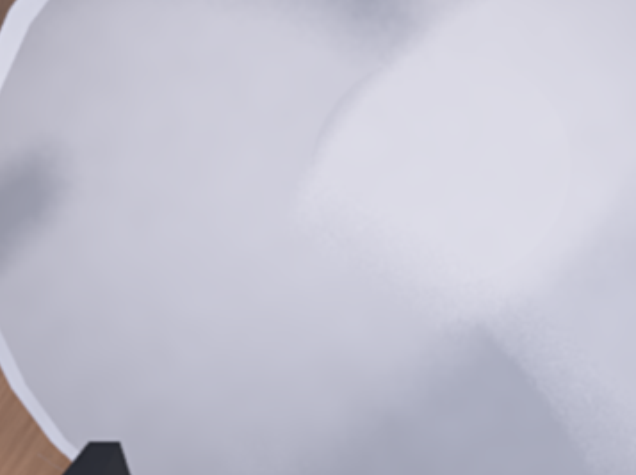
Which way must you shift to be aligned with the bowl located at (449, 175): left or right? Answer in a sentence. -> To line up with the bowl located at (449, 175), the gripper must shift right.
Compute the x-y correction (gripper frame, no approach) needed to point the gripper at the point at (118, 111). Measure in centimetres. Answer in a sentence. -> Before approaching the point at (118, 111), the arm must first move 5.9 centimetres left and 3.3 centimetres up.
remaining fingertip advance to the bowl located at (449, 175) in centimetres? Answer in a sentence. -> Moving straight along its axis, the tool tip reaches the level of the bowl located at (449, 175) after 9.3 centimetres.
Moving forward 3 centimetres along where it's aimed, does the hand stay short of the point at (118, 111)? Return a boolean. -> true
